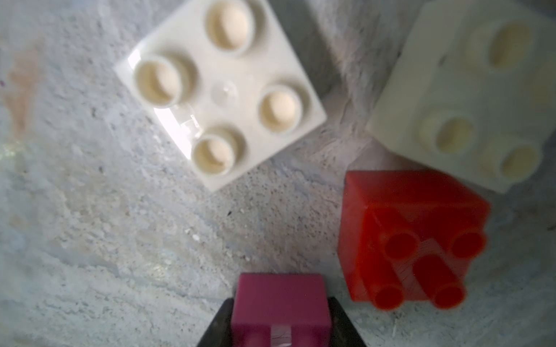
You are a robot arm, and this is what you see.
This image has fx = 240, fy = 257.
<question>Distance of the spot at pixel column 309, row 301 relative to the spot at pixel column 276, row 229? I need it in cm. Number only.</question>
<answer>2.5</answer>
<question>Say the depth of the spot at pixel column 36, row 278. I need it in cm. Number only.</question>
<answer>9.1</answer>
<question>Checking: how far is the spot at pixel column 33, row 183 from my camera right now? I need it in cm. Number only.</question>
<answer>7.6</answer>
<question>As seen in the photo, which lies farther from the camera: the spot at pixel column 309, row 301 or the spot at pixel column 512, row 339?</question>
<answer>spot at pixel column 512, row 339</answer>
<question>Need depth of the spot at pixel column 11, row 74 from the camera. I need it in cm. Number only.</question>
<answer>6.3</answer>
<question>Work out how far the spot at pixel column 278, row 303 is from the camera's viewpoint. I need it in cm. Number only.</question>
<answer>8.0</answer>
